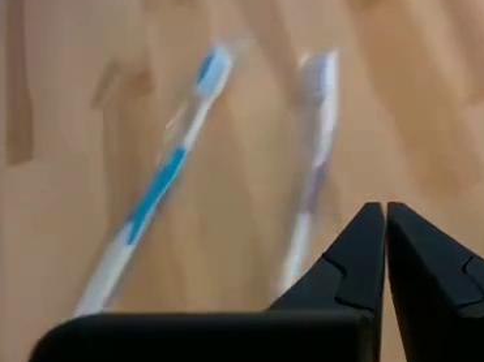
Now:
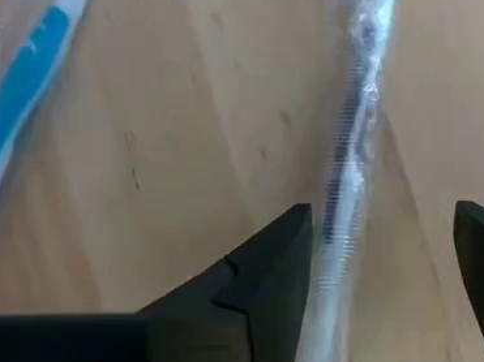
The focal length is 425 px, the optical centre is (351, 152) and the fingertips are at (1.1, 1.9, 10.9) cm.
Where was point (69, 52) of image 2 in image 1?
[183, 167]
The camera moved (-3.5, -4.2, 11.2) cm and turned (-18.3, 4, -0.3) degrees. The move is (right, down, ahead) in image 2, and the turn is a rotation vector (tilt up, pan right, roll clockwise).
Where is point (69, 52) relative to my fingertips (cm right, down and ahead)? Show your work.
Same point in image 1: (183, 167)
Lens distortion: small
Corrected for the turn = (183, 167) rotated by (18.3, -4, 0.3) degrees = (140, 25)
Shift in x = 140 - 69 = 71 px
Pixels from centre = 140 - 351 = -211 px
Depth = (focal length × move right - pixels from centre × move ahead) / shift = (425 × (-3.5) - (-211) × 11.2) / 71 = (-1487.5 - (-2363.2)) / 71 = 875.7 / 71 = 12.3 cm
Right of the camera = (x - centre x) × depth / focal length = (69 - 351) × 12.3 / 425 = -8.2 cm
Down from the camera = (y - centre y) × depth / focal length = (52 - 152) × 12.3 / 425 = -2.9 cm
Offset = (right, down, depth) - fingertips = (-8.2, -2.9, 12.3) - (1.1, 1.9, 10.9) = (-9.3, -4.8, 1.4) cm
Would the fingertips close on that exact spot? no
